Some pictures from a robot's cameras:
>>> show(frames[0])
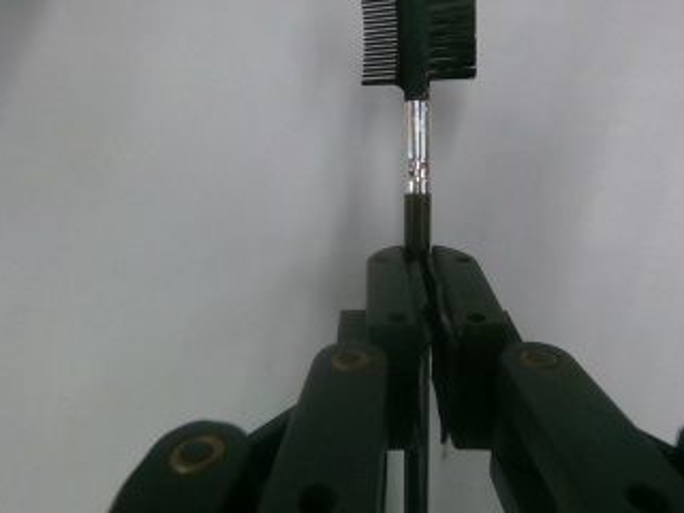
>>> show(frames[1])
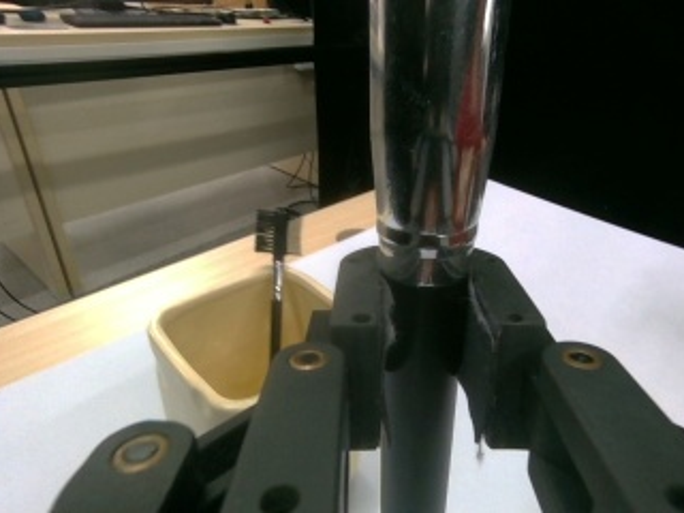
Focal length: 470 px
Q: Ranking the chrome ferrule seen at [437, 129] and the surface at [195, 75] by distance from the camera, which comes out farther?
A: The surface at [195, 75]
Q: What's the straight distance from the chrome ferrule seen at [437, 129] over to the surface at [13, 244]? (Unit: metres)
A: 1.536 m
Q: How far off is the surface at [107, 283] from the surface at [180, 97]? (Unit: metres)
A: 0.646 m
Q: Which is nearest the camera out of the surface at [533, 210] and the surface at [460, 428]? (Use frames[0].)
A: The surface at [460, 428]
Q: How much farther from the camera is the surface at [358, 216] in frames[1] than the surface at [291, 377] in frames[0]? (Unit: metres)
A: 0.468 m
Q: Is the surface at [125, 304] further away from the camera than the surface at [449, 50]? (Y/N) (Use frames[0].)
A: Y
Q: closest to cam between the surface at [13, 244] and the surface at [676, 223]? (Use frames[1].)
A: The surface at [676, 223]
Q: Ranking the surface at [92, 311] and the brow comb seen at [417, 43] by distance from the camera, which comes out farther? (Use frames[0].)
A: The surface at [92, 311]
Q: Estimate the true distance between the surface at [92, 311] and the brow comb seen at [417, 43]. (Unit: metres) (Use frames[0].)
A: 0.097 m
